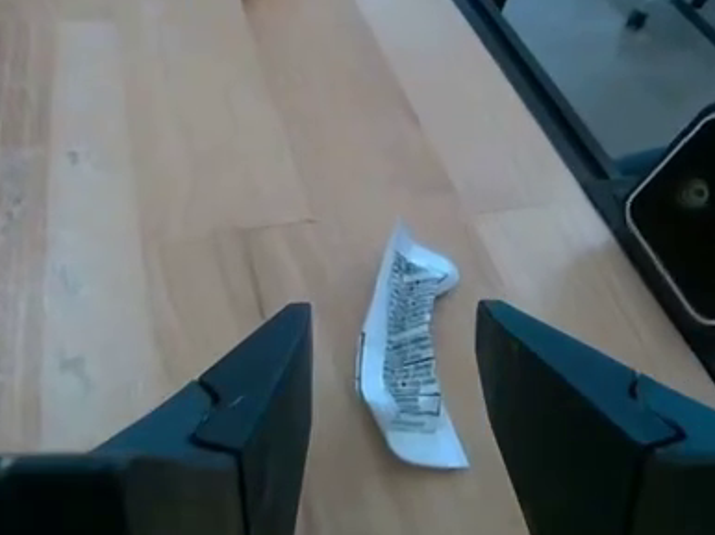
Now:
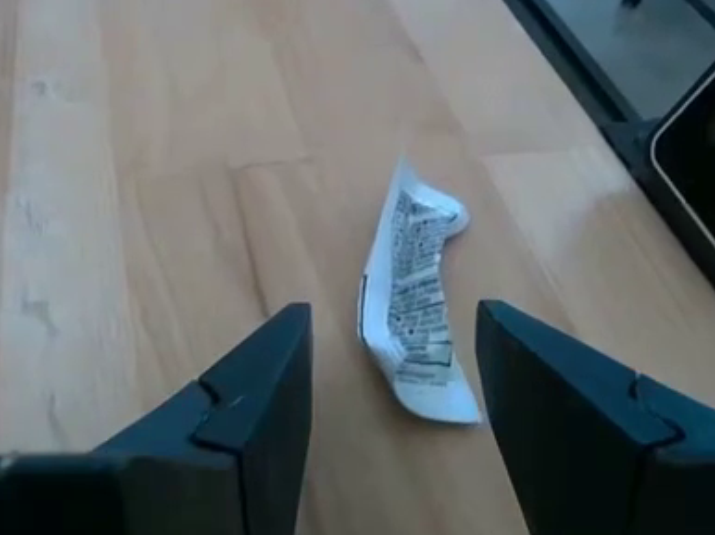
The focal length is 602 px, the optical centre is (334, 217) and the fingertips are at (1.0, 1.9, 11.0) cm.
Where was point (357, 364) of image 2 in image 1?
[355, 415]
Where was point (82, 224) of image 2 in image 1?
[112, 287]
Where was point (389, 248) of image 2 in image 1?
[385, 307]
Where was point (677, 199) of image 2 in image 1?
[649, 256]
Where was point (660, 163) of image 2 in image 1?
[635, 222]
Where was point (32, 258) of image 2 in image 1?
[68, 318]
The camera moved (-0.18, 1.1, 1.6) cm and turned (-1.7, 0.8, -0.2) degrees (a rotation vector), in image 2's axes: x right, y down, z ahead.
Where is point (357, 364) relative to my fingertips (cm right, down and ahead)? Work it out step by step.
Same point in image 1: (355, 415)
Lens distortion: small
With the camera's turn undone = (355, 415) rotated by (1.7, -0.8, 0.2) degrees = (346, 395)
Disparity in y = 395 - 364 = 31 px
Pixels from centre = 395 - 217 = 178 px
Depth = (focal length * move down - pixels from centre * move ahead) / disparity = (602 * 1.1 - 178 * 1.6) / 31 = (662.2 - 284.8) / 31 = 377.4 / 31 = 12.2 cm
Right of the camera = (x - centre x) * depth / focal length = (357 - 334) * 12.2 / 602 = 0.5 cm
Down from the camera = (y - centre y) * depth / focal length = (364 - 217) * 12.2 / 602 = 3.0 cm
Offset = (right, down, depth) - fingertips = (0.5, 3.0, 12.2) - (1.0, 1.9, 11.0) = (-0.5, 1.1, 1.2) cm
Would the fingertips close on that exact spot? maybe
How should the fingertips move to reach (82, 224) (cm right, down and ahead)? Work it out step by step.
Same point in image 1: (112, 287)
Lens distortion: small
With the camera's turn undone = (112, 287) rotated by (1.7, -0.8, 0.2) degrees = (103, 268)
Disparity in y = 268 - 224 = 44 px
Pixels from centre = 268 - 217 = 51 px
Depth = (focal length * move down - pixels from centre * move ahead) / disparity = (602 * 1.1 - 51 * 1.6) / 44 = (662.2 - 81.6) / 44 = 580.6 / 44 = 13.2 cm
Right of the camera = (x - centre x) * depth / focal length = (82 - 334) * 13.2 / 602 = -5.5 cm
Down from the camera = (y - centre y) * depth / focal length = (224 - 217) * 13.2 / 602 = 0.2 cm
Offset = (right, down, depth) - fingertips = (-5.5, 0.2, 13.2) - (1.0, 1.9, 11.0) = (-6.5, -1.7, 2.2) cm
Would the fingertips close on that exact spot? no
